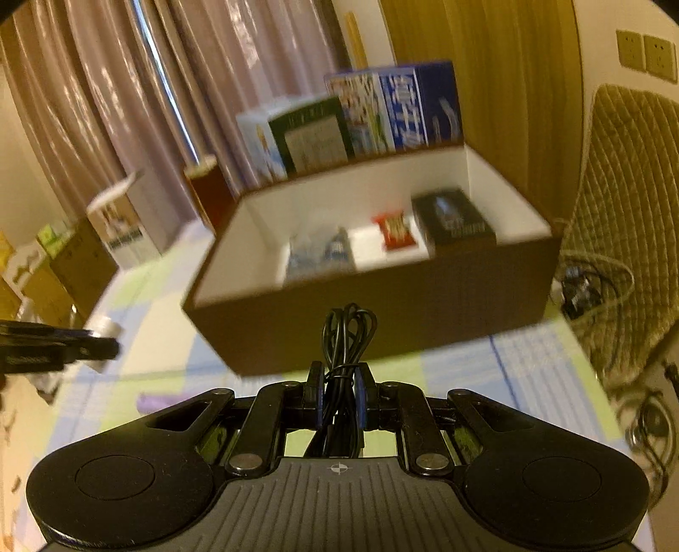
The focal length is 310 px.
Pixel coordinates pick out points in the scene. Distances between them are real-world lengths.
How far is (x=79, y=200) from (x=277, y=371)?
6.579 feet

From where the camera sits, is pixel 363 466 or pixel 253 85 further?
pixel 253 85

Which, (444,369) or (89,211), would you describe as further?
(89,211)

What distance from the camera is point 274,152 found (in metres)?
0.474

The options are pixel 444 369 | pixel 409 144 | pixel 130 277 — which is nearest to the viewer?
pixel 444 369

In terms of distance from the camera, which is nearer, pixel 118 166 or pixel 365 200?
pixel 365 200

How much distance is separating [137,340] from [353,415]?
0.478 meters

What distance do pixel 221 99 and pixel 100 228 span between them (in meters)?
0.948

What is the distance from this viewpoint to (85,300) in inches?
40.04

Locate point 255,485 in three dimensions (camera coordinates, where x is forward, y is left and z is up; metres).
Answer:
(0.050, 0.015, -0.035)

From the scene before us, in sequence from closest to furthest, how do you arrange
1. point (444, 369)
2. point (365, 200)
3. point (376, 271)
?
point (376, 271) < point (444, 369) < point (365, 200)

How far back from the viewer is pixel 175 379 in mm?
369

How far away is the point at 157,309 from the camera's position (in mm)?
498

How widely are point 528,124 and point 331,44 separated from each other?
953 millimetres

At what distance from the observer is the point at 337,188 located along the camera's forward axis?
1.446 feet

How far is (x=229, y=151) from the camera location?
1.366 m

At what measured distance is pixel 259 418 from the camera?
0.241 feet

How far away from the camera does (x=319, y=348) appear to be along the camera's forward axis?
0.301 m

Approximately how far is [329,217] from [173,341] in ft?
0.988

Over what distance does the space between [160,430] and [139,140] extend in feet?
5.590

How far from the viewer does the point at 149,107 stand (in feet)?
3.674

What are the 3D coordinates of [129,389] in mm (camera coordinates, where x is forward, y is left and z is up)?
(375, 304, -138)

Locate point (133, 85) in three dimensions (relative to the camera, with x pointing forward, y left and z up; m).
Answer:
(1.027, 0.976, 0.990)
